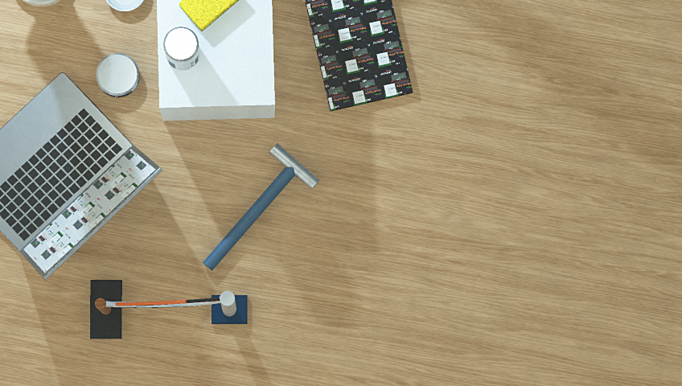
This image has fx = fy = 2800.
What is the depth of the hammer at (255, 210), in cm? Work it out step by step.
Actual size ≈ 27.4 cm
Edge pixels: (207, 267), (298, 161)
Size in pixels = √((298 - 207)² + (267 - 161)²) = 140 px
Distance = focal length × actual size / size in pixels = 2800 × 27.4 / 140 = 548.0 cm
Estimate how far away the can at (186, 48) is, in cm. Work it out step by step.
Actual size ≈ 6.4 cm
Edge pixels: (164, 48), (199, 48)
Size in pixels = 199 - 164 = 35 px
Distance = focal length × actual size / size in pixels = 2800 × 6.4 / 35 = 512.0 cm
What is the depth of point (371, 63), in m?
5.517
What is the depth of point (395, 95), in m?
5.512
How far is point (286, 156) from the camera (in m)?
5.485
